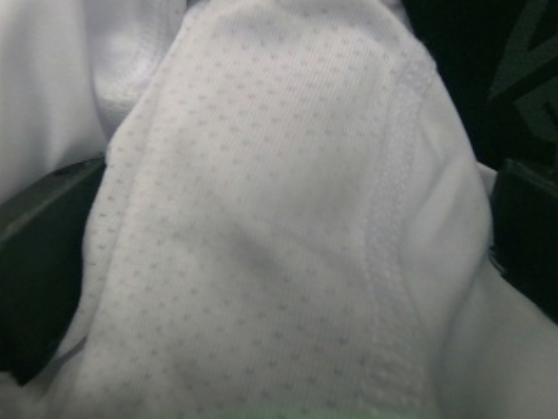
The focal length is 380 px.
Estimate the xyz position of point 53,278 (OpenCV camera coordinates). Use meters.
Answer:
(-0.041, 0.013, 0.068)

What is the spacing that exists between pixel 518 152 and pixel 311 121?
41 mm

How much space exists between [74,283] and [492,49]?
9.6cm

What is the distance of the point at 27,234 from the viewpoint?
2.46 inches

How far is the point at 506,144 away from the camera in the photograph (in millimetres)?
73

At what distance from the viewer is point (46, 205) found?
6.6cm

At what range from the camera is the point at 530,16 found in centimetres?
7.3

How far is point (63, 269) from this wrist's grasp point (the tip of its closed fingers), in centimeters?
6.0

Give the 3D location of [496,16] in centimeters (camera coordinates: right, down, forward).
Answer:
(4.3, -3.8, 7.5)

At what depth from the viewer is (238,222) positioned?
0.223 feet

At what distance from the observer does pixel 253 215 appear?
6.8 cm

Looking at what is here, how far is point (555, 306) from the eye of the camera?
2.96 inches

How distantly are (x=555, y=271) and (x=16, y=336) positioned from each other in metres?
0.10

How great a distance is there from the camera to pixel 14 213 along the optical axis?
0.06m

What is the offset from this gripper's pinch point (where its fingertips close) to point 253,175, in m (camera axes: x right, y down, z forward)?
(-0.008, -0.002, -0.040)

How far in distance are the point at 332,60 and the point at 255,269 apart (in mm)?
40

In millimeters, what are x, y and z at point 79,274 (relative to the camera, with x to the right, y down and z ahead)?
(-40, 13, 74)

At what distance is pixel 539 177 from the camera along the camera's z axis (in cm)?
7.1

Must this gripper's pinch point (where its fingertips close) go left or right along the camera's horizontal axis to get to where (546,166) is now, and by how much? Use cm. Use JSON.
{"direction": "right", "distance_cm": 4.8}

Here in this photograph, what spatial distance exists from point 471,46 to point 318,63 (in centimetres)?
3.5
